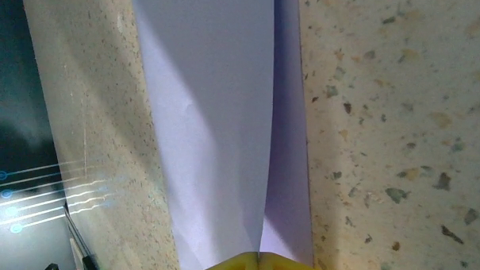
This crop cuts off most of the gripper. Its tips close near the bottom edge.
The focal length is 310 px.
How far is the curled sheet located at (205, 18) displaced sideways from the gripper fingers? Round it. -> Close to 2 centimetres left.
